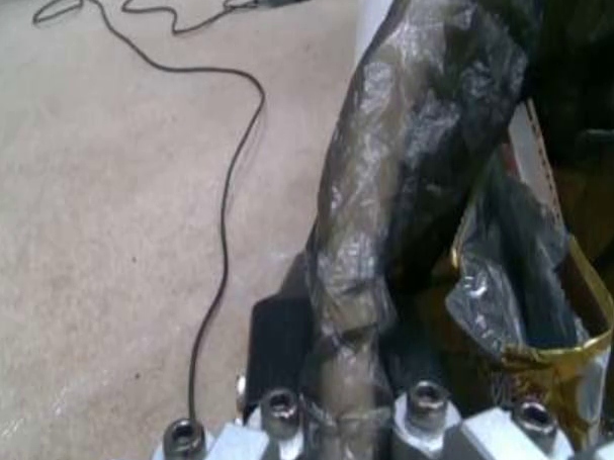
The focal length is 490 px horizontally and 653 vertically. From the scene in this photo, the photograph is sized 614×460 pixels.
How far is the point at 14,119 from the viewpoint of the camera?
1.009 meters

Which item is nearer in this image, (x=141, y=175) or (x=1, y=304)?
(x=1, y=304)

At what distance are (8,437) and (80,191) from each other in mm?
389

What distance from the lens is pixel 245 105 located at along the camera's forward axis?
3.434 ft

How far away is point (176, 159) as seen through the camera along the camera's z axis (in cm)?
91.1

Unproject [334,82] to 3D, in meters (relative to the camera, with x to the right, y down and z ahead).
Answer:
(0.059, -0.243, 1.119)

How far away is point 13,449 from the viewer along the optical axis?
20.64 inches

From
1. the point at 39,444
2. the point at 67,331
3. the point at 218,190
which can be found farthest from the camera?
the point at 218,190

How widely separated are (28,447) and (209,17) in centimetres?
104.6

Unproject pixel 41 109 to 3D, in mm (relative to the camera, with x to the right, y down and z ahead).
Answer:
(-563, -192, 1036)

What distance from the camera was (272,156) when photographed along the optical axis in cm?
92.4

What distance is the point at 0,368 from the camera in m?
0.597

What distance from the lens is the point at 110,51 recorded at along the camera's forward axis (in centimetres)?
123.1

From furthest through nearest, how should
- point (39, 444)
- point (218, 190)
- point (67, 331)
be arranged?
point (218, 190) → point (67, 331) → point (39, 444)

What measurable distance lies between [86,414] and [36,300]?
190 millimetres

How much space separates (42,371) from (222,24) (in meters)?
0.927

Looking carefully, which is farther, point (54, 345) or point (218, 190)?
point (218, 190)

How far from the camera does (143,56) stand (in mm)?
1205

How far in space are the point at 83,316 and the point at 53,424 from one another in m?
0.136

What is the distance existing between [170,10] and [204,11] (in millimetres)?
101

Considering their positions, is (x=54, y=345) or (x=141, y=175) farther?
(x=141, y=175)

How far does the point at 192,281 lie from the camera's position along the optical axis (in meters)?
0.704

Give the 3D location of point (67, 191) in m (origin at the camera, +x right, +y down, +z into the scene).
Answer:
(-0.416, -0.050, 0.845)
